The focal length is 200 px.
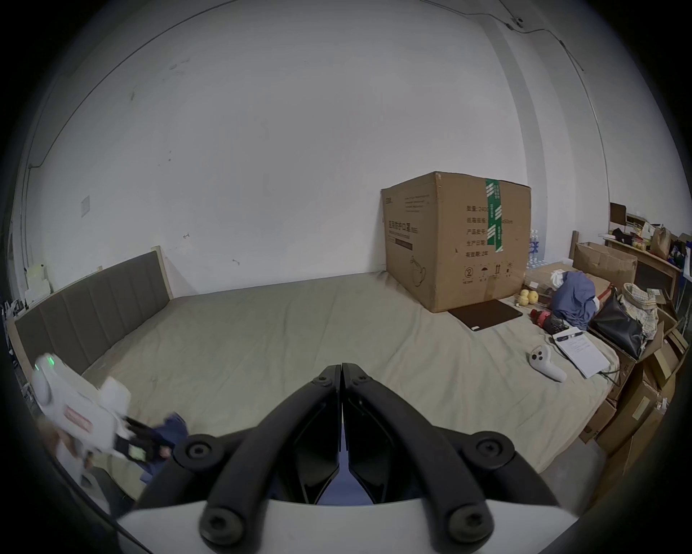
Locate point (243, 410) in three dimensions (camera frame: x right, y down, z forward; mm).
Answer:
(-226, 292, 351)

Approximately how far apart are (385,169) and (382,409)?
1.260 m

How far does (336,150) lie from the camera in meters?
1.027

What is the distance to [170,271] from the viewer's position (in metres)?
1.073

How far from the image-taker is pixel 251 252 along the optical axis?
3.727 feet

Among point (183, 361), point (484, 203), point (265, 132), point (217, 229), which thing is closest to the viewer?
point (183, 361)

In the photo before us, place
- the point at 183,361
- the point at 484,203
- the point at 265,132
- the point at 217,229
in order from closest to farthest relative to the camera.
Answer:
the point at 183,361 < the point at 484,203 < the point at 265,132 < the point at 217,229

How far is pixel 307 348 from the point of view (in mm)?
575

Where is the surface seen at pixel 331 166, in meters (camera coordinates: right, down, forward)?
(-0.085, -0.632, 1.053)

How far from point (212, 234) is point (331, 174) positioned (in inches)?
31.30

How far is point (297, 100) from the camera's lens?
2.924 ft

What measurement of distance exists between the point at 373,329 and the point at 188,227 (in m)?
1.244

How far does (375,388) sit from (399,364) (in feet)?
1.476

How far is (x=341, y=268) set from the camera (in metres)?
1.244

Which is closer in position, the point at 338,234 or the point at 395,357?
the point at 395,357

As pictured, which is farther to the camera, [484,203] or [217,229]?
[217,229]

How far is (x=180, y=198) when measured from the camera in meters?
0.958

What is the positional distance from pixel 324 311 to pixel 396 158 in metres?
0.979

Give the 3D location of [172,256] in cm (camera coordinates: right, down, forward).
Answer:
(-116.7, -14.3, 104.8)

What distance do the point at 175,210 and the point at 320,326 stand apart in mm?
1209

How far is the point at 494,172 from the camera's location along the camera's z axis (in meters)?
1.168

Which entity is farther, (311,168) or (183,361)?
(311,168)

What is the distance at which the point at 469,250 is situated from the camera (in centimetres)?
64.6
